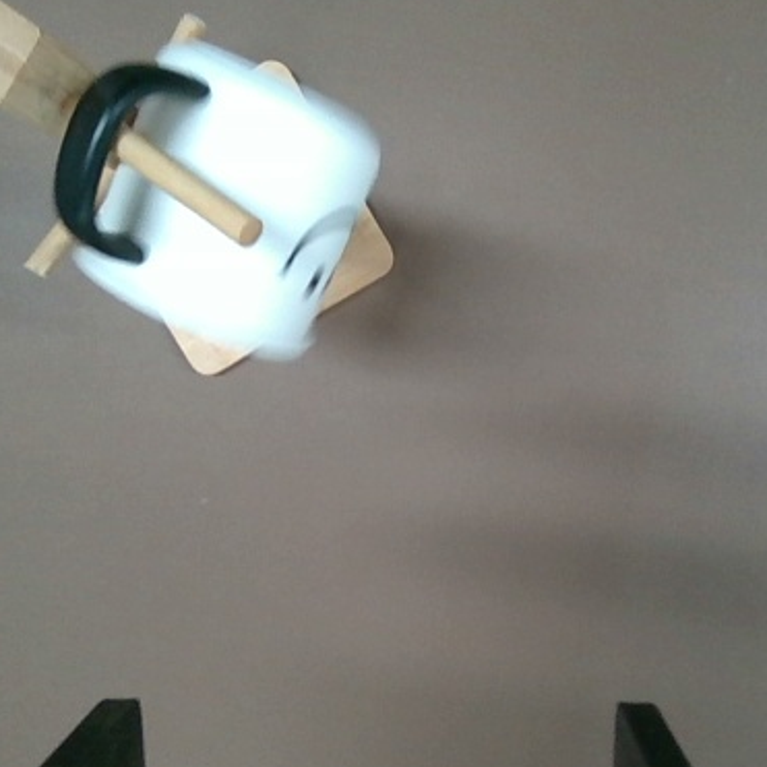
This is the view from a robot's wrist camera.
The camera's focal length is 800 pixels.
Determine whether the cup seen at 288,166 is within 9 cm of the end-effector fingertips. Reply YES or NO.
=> NO
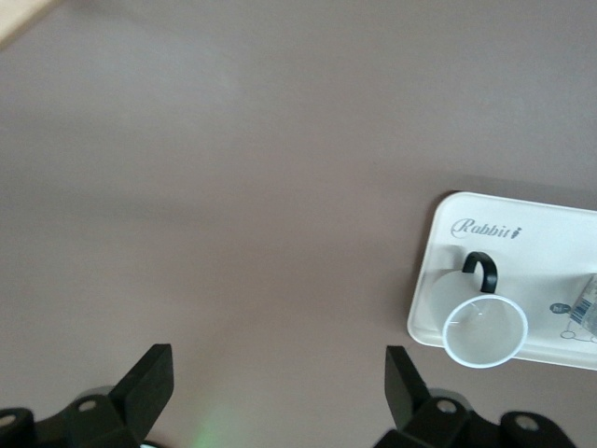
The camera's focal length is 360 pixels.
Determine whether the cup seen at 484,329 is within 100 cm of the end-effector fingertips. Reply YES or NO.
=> YES
